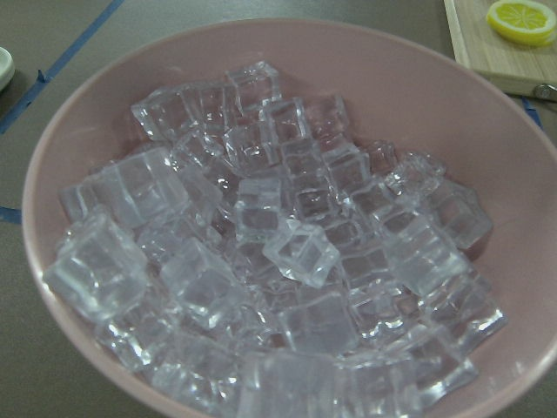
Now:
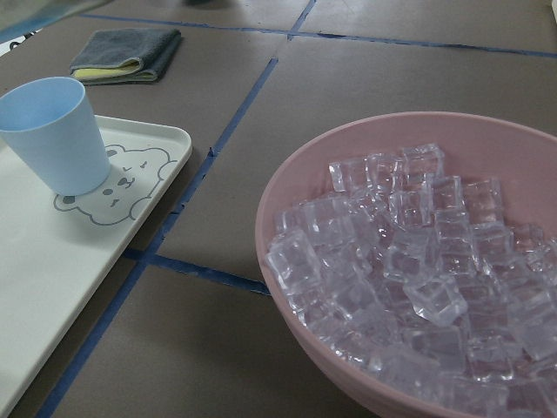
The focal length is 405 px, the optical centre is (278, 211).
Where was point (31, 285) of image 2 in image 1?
out of view
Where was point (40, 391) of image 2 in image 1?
out of view
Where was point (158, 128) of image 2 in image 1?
out of view
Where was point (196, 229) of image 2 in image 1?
[8, 165]
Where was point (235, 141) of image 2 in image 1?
[75, 65]
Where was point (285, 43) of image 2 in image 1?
out of view
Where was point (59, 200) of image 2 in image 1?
out of view
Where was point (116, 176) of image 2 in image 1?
out of view
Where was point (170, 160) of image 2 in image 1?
out of view
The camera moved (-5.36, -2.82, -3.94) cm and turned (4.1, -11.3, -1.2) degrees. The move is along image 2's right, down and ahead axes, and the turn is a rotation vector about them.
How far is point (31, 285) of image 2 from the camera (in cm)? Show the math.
Same point in image 1: out of view, so can't triangulate
Estimated depth ≈ 31.1 cm
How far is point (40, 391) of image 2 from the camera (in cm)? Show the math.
Same point in image 1: out of view, so can't triangulate
Estimated depth ≈ 25.8 cm
